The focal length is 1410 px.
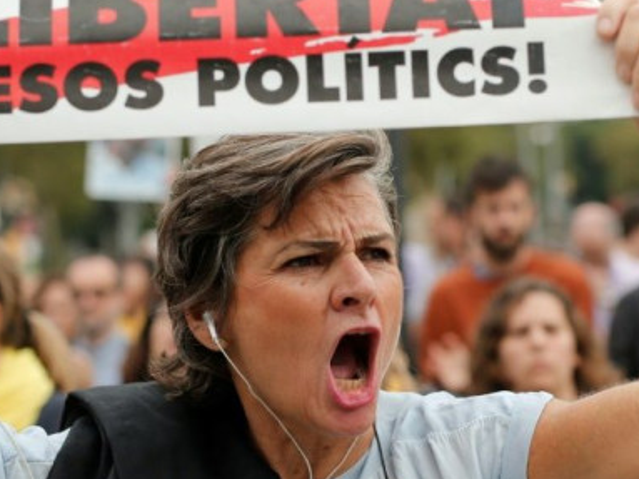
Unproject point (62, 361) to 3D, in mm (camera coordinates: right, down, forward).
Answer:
(-829, 393, 4524)

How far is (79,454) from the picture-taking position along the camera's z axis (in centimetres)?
213

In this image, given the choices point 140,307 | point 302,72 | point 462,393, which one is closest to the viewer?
point 302,72

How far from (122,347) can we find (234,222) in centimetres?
599

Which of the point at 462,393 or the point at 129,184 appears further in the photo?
the point at 129,184

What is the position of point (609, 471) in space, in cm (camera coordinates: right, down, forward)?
(42, 34, 208)

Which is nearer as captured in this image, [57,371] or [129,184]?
[57,371]

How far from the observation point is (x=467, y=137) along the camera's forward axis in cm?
4219

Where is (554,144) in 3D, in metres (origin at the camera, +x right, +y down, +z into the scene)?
(10.45, -4.23, 63.13)

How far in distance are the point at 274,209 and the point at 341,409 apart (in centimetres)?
33

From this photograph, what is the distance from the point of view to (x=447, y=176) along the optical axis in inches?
1648

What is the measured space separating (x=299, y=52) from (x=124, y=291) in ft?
27.9

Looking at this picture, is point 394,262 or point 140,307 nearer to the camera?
point 394,262

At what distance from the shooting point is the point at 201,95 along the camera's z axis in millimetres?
2035

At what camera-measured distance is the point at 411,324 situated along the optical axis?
860cm

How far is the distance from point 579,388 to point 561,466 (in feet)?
8.42

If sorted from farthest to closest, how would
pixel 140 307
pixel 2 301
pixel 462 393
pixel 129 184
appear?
pixel 129 184
pixel 140 307
pixel 462 393
pixel 2 301

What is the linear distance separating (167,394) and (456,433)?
0.47 metres

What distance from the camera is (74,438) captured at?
216 centimetres

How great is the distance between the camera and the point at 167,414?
223cm

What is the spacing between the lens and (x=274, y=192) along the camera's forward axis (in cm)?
217

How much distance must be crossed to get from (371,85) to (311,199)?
235 mm

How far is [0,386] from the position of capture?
13.4ft
